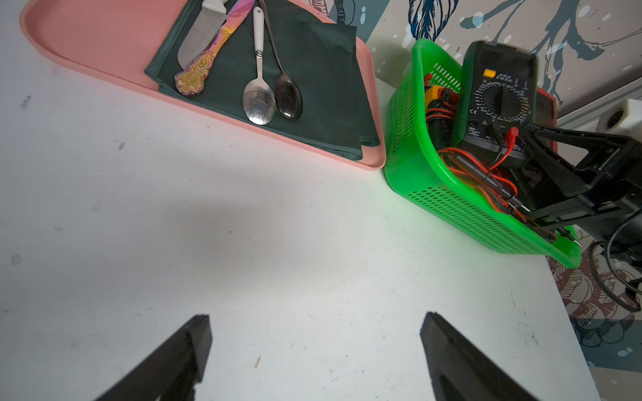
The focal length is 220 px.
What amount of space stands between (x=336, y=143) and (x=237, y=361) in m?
0.235

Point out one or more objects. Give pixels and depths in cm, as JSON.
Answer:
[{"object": "basket wall", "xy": [452, 205], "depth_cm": 30.6}]

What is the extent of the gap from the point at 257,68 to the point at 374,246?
250mm

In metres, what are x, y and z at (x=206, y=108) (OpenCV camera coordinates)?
(-0.112, -0.082, 0.226)

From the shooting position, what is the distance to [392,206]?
32.5 centimetres

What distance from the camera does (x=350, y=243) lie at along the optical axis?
26.6 centimetres

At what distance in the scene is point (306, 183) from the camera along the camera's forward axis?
264 mm

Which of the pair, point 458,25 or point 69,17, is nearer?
point 69,17

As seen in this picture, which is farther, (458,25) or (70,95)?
(458,25)

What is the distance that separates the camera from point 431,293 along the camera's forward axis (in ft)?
0.991

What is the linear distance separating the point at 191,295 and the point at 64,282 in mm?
74

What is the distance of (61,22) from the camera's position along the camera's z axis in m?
0.193

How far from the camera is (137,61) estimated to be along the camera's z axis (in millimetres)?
214

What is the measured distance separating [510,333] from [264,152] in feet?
1.497

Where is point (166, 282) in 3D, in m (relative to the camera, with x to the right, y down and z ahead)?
(-0.113, 0.061, 0.168)

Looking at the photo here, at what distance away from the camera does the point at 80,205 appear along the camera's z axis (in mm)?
160

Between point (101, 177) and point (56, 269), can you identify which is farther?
point (101, 177)

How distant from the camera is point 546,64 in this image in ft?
1.606
